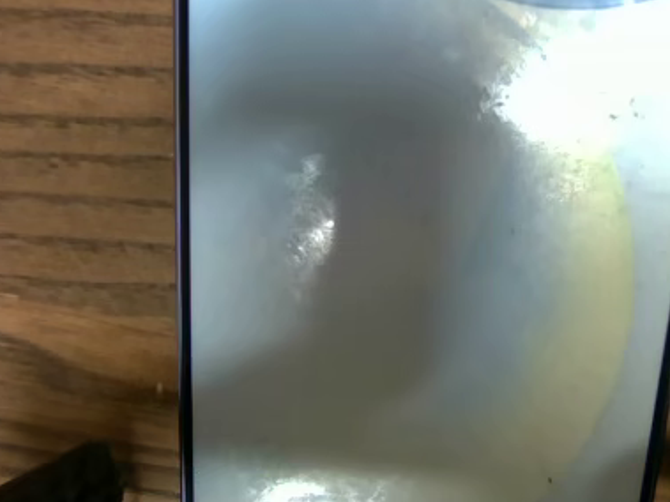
Query: For this image, determine the depth of the spot at pixel [167, 232]. (in cm) Round it.
Result: 10 cm
Query: Range to the spot at pixel [368, 296] in cm? Round it.
Result: 9 cm
Query: How far does the camera sit from the spot at pixel [479, 25] in cm? Round it.
Result: 9 cm
Query: Depth to the spot at pixel [479, 395], please. (in cm) Round it.
Result: 9 cm
Query: How far into the scene is the spot at pixel [76, 428], counting from the camera in cm? Round it.
Result: 10 cm
Query: please estimate depth for the spot at pixel [101, 269]
(in cm) Round it.
Result: 10 cm
Query: The spot at pixel [433, 50] is how far from the spot at pixel [479, 395] in cm? Round it.
Result: 6 cm
Query: How far does the camera sit from the spot at pixel [433, 50] in cm? Round it.
Result: 9 cm
